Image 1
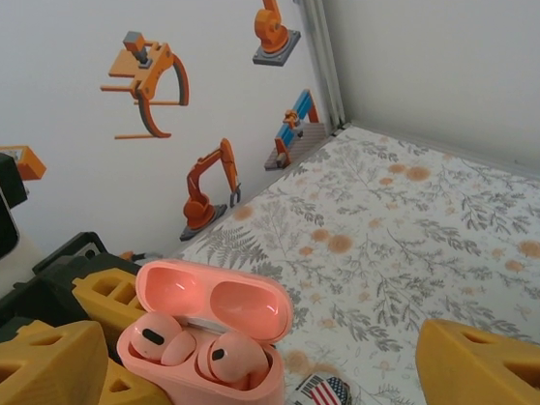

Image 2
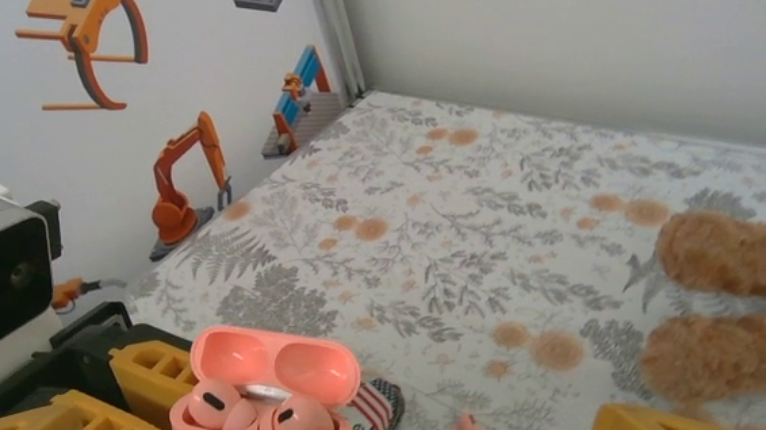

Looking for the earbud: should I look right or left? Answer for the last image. Left
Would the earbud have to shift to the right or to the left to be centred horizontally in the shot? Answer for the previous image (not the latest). Right
